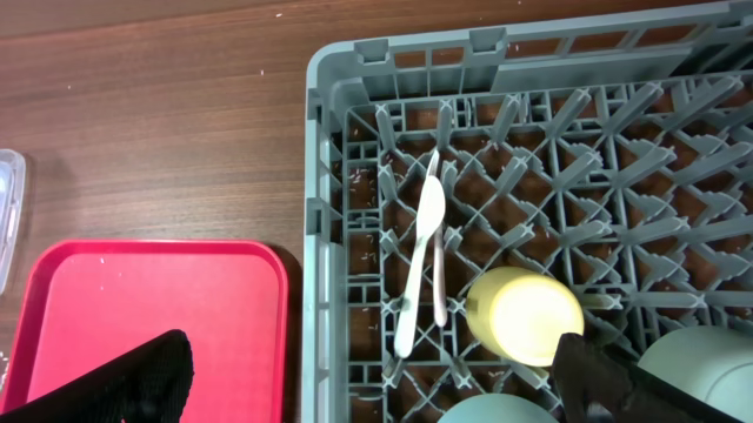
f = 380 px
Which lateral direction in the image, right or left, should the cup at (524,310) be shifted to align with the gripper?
left
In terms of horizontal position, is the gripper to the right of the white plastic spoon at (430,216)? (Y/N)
N
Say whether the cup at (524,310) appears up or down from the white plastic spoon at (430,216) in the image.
down
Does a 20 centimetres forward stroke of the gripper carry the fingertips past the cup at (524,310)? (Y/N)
Y
